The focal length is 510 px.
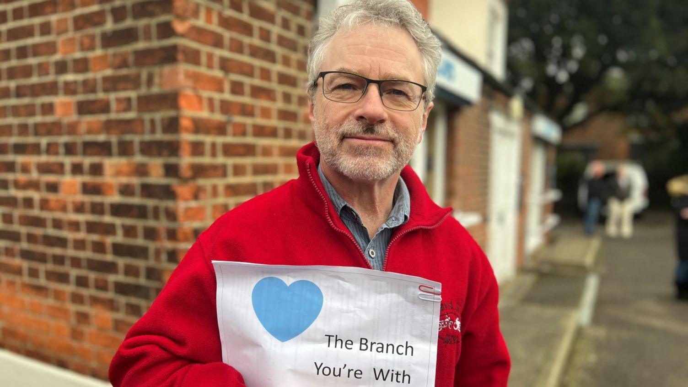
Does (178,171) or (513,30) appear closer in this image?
(178,171)

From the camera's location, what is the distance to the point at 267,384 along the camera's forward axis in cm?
120

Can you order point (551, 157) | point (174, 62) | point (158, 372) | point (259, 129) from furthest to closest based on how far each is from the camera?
point (551, 157)
point (259, 129)
point (174, 62)
point (158, 372)

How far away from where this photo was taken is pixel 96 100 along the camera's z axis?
2309 mm

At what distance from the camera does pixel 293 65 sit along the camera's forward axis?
107 inches

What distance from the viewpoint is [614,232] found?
1405cm

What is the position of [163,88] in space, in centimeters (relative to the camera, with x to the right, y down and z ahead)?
(-76, -44, 212)

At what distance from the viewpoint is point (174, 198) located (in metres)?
2.13

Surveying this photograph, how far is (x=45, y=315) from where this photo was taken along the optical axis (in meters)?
2.62

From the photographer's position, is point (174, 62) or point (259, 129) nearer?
point (174, 62)

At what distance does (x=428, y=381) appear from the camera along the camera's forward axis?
4.10ft

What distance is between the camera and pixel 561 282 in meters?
7.98

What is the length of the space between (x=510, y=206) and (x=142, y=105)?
682cm

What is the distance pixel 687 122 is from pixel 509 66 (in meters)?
7.16

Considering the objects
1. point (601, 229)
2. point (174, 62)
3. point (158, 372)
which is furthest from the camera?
point (601, 229)

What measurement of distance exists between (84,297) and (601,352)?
4791 mm

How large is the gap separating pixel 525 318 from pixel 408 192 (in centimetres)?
433

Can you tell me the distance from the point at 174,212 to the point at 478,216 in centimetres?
395

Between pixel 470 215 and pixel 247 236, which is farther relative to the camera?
pixel 470 215

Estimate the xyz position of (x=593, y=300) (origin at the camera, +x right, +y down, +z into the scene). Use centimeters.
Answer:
(352, 151, 714)

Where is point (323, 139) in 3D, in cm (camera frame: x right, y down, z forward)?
(-6, -15, 143)

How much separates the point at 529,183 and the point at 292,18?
8158mm

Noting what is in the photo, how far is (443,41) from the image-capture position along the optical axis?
381 centimetres
